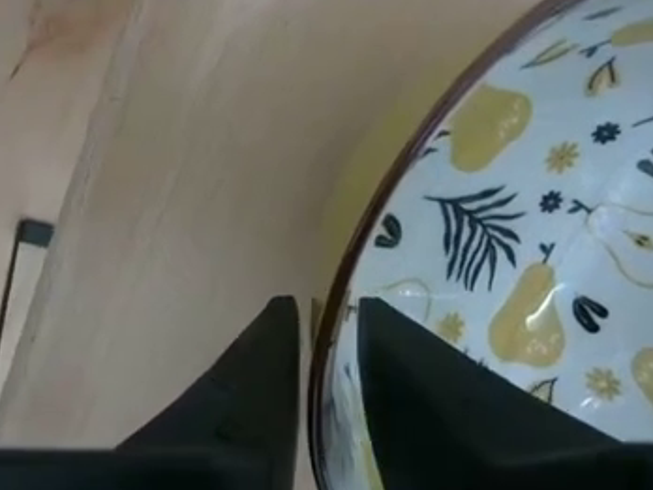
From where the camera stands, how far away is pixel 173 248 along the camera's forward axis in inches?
4.39

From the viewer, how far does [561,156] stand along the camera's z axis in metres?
0.13

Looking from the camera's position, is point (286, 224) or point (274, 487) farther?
point (286, 224)

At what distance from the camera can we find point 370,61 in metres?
0.11

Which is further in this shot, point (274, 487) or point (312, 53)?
point (312, 53)

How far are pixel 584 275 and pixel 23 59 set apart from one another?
0.682 feet

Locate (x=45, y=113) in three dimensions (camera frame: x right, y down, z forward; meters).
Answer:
(-0.114, -0.053, 0.233)

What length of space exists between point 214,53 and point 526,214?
7.5 cm

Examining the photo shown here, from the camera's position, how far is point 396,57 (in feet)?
0.37

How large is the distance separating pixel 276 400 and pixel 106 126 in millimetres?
57

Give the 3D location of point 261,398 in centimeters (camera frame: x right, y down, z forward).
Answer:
(-0.7, 1.7, 6.9)

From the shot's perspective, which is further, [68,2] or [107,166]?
[68,2]

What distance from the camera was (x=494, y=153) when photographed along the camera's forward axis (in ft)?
0.41

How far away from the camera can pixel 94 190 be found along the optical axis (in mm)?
102

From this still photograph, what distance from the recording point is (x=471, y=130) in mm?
119

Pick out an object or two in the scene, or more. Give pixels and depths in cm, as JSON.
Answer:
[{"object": "patterned mini bowl", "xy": [605, 248], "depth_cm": 14.2}]

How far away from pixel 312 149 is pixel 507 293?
2.28 inches

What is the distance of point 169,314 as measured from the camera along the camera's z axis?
0.383 feet
